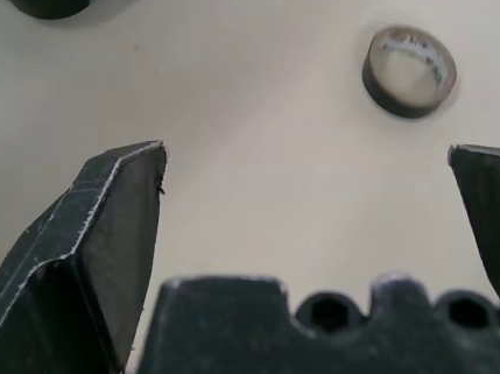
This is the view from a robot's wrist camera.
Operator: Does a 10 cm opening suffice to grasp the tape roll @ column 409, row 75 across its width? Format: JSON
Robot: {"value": true}
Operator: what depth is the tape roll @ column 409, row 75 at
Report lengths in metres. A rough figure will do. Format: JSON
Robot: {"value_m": 0.27}
